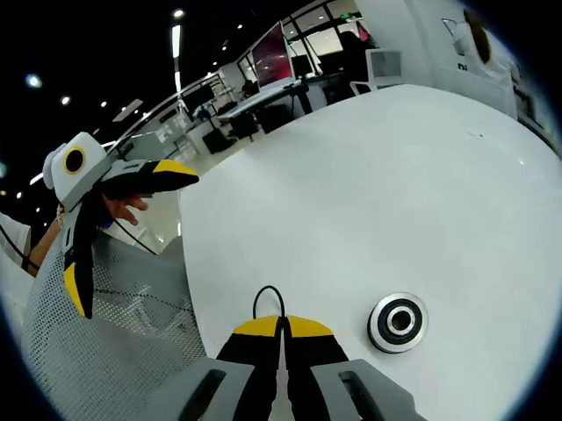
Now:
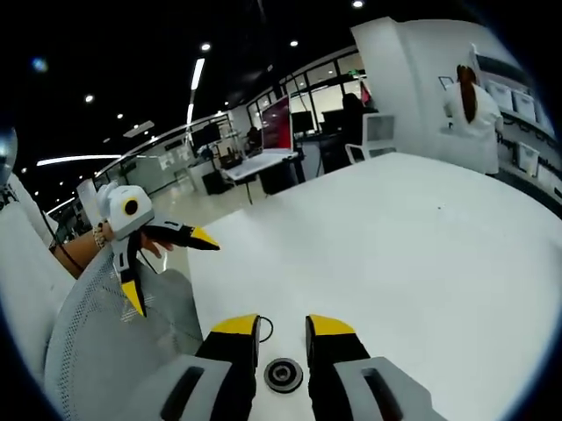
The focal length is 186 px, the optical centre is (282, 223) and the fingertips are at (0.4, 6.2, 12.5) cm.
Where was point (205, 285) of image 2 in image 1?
[200, 245]
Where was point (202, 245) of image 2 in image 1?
[174, 180]
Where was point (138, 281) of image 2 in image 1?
[86, 262]
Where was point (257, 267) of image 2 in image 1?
[265, 210]
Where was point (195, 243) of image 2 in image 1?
[164, 182]
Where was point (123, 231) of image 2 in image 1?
[71, 198]
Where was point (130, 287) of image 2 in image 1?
[70, 273]
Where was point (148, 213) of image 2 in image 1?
[101, 164]
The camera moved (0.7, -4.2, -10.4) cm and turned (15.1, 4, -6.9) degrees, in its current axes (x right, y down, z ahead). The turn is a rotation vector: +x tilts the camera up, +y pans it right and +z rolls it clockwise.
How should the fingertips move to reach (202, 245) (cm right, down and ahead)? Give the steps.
Match in image 1: (174, 180)
Lens distortion: too large to triangulate
Estimated depth ≈ 25.3 cm
Right of the camera ≈ -11.8 cm
Down from the camera ≈ 3.2 cm
Offset = (right, down, depth) − fingertips = (-11.8, 3.2, 25.3) − (0.4, 6.2, 12.5) = (-12.2, -3.0, 12.8) cm
Between the fingers? no
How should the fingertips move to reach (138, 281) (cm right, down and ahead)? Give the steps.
Match in image 1: (86, 262)
Lens distortion: too large to triangulate
Estimated depth ≈ 17.4 cm
Right of the camera ≈ -18.3 cm
Down from the camera ≈ 7.4 cm
Offset = (right, down, depth) − fingertips = (-18.3, 7.4, 17.4) − (0.4, 6.2, 12.5) = (-18.7, 1.2, 4.9) cm
Between the fingers? no
